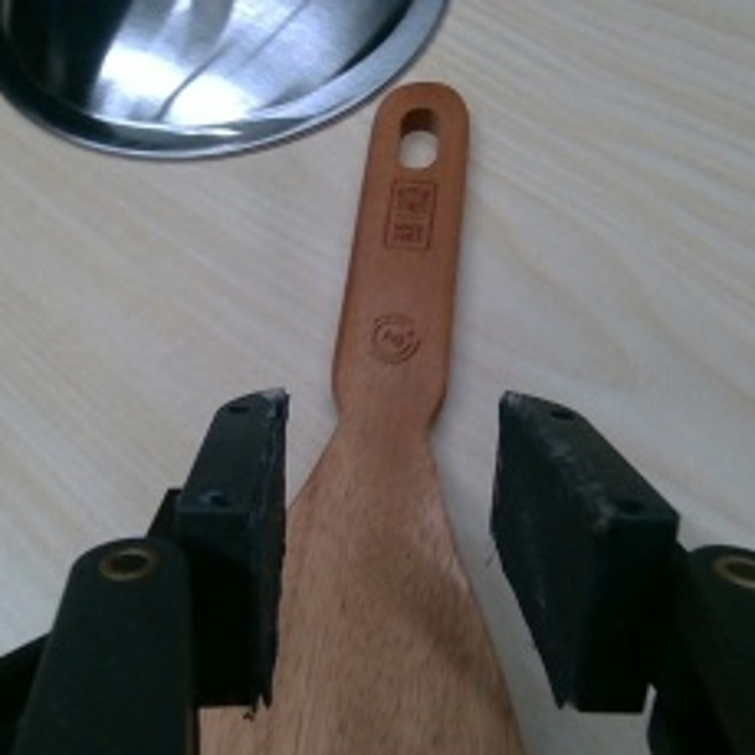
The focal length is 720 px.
Grasp planning: width of the reddish-brown wooden utensil handle at 402,283 in centimetres? Answer in a sentence. Answer: Measured across, the reddish-brown wooden utensil handle at 402,283 comes to 2.4cm.
Please estimate how far the reddish-brown wooden utensil handle at 402,283 lies from the brown spatula at 392,713. Answer in centimetres. Answer in a sentence. Answer: As the crow flies, the reddish-brown wooden utensil handle at 402,283 to the brown spatula at 392,713 is 9.1cm.
Can you tell how far the reddish-brown wooden utensil handle at 402,283 is from the camera in centimetres? Answer in a sentence. Answer: The image puts the reddish-brown wooden utensil handle at 402,283 at a depth of 16.5cm.
